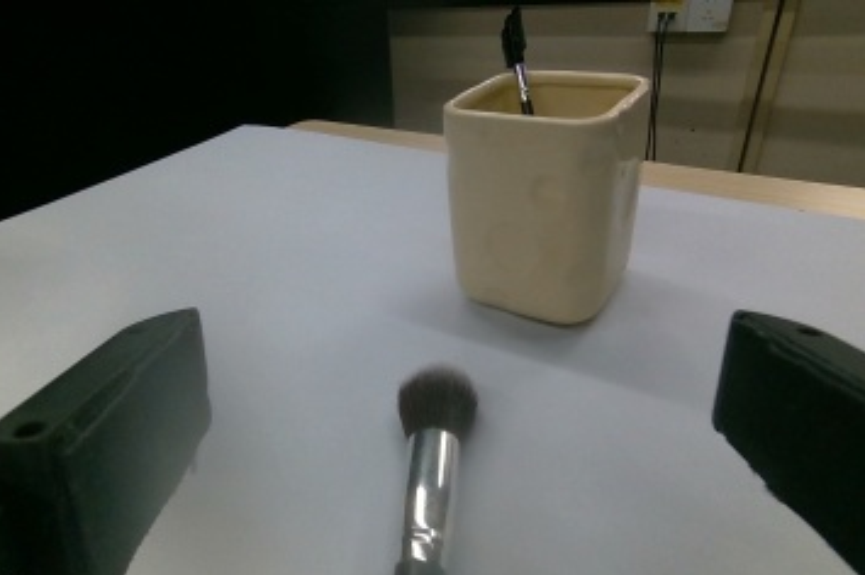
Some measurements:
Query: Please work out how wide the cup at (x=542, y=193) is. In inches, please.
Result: 3.7 inches
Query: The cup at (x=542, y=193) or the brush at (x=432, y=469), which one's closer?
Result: The brush
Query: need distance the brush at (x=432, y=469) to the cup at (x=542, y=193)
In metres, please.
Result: 0.125 metres
